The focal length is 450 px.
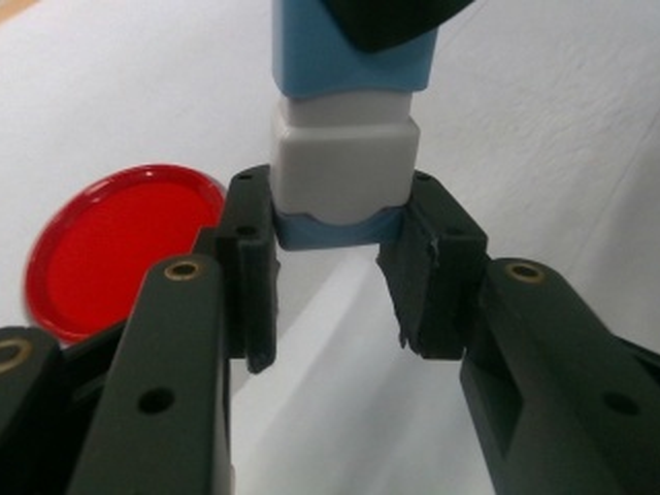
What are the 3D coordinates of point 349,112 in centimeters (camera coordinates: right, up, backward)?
(0.3, 2.2, -7.2)

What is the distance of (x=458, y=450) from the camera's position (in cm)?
11.8

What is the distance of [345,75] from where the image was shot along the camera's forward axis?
6.7cm

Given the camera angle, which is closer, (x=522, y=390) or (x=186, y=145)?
(x=522, y=390)

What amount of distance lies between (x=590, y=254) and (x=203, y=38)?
0.227 meters

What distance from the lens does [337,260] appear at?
0.508ft

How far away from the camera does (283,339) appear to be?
141mm

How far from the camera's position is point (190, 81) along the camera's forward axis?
231 mm

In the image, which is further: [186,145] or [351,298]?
[186,145]

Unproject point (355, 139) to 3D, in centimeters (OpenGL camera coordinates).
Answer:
(0.4, 1.8, -7.5)

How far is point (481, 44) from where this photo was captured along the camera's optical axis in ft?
0.711

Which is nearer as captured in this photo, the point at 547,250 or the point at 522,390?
the point at 522,390

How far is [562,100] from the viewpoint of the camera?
0.188 meters

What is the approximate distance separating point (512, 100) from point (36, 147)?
8.92 inches

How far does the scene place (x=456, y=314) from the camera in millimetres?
86

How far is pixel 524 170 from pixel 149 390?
0.156m

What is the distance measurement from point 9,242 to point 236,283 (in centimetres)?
15.8

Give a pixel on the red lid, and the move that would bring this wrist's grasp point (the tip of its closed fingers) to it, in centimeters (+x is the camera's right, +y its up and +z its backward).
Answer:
(114,248), offset (-7.4, -0.5, -4.7)
